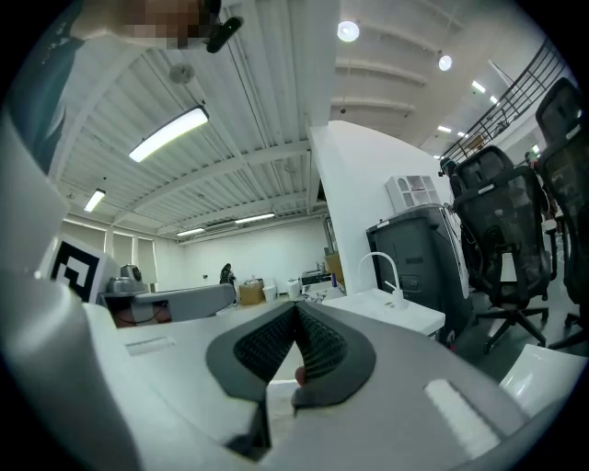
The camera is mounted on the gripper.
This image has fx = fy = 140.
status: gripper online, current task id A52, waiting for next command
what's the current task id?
the current task id is A52.
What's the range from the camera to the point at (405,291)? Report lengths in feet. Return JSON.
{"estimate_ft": 2.6}
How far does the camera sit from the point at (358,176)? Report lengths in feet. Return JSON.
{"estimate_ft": 7.1}
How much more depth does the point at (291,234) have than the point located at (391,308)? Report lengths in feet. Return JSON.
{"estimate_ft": 13.4}
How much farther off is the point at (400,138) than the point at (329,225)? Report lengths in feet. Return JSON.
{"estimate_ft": 3.0}
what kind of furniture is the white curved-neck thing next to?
black office chairs
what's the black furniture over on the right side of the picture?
office chairs
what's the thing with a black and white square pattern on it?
a printed square marker
